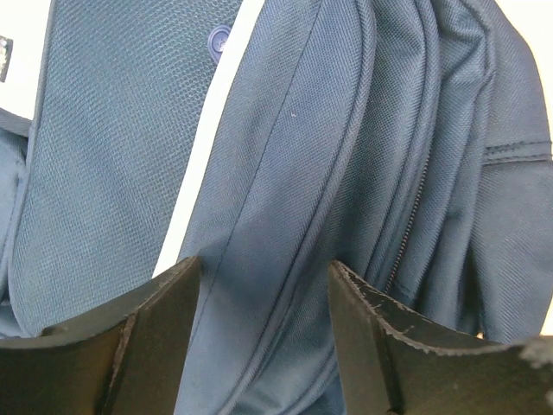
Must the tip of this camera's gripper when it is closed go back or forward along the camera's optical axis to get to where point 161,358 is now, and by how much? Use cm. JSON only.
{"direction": "back", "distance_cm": 5.1}

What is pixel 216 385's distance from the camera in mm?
146

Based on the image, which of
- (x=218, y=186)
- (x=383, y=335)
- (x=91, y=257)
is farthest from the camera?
(x=91, y=257)

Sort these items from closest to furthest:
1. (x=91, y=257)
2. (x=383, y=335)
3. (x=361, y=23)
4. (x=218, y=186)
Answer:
(x=383, y=335) < (x=361, y=23) < (x=218, y=186) < (x=91, y=257)

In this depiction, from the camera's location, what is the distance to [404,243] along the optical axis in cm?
13.3

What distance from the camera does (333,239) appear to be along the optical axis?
132 millimetres

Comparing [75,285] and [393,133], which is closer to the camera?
[393,133]

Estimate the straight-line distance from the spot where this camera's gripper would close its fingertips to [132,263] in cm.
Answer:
6.3

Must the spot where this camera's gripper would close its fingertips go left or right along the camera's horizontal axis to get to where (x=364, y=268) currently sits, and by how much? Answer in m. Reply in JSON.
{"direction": "right", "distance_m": 0.040}

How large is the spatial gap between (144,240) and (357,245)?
0.312ft

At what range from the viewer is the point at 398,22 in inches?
4.67

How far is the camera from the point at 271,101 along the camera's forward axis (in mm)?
128

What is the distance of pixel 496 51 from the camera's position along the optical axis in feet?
0.390

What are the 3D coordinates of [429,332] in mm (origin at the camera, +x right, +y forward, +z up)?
(34, 76, -28)

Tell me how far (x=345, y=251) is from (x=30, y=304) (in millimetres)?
174

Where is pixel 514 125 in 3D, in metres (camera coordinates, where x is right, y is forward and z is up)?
(0.085, 0.121, 0.031)

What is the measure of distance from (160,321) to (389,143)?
97 millimetres

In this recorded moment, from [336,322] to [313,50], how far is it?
9.8cm

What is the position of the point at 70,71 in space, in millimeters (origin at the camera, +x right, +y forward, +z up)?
(-96, 151, 63)

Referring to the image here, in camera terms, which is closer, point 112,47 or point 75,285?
point 112,47

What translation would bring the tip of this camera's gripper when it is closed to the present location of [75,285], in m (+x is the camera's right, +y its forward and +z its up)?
(-0.097, 0.022, -0.014)

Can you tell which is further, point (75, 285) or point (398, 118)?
point (75, 285)

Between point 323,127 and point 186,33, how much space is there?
0.070 metres

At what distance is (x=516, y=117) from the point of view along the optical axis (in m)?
0.122

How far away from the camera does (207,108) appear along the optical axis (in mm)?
135

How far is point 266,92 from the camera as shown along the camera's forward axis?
0.418ft

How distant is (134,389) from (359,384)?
0.056 metres
